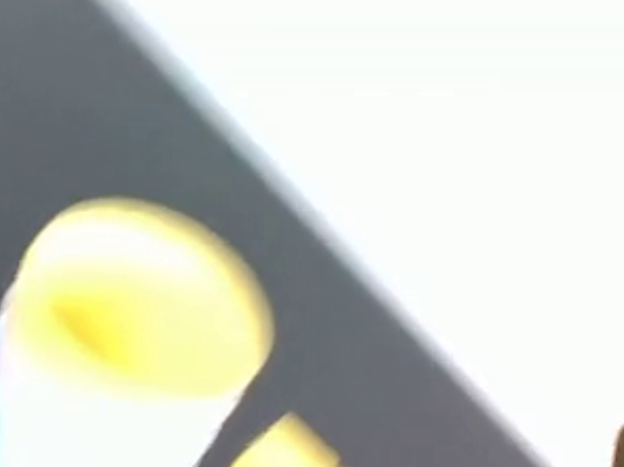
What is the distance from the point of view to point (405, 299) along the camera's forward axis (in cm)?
66.6

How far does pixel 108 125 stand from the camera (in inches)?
25.40

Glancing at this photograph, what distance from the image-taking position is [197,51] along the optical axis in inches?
29.94

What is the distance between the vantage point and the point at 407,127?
2.324 ft

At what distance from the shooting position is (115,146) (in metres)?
0.63

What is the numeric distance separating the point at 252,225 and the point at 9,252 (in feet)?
0.46

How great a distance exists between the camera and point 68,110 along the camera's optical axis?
25.09 inches

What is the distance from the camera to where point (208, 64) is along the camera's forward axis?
2.492ft

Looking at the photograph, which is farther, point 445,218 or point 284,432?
point 445,218

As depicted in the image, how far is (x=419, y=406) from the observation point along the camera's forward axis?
607 millimetres

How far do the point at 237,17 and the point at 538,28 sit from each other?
0.17m

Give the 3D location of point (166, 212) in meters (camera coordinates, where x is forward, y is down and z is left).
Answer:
(0.618, -0.010, 0.071)

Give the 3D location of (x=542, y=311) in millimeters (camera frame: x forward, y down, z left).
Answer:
(703, 41, -122)

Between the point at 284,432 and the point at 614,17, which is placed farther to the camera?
the point at 614,17

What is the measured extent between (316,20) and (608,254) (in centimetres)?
20.2

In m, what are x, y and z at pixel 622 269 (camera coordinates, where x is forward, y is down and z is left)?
(0.688, 0.018, -0.160)

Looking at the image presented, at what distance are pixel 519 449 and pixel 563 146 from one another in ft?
0.52

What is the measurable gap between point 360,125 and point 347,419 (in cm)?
20.7

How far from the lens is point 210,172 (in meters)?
0.66

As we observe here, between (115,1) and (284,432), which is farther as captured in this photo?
(115,1)

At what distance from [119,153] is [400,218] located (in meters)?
0.17
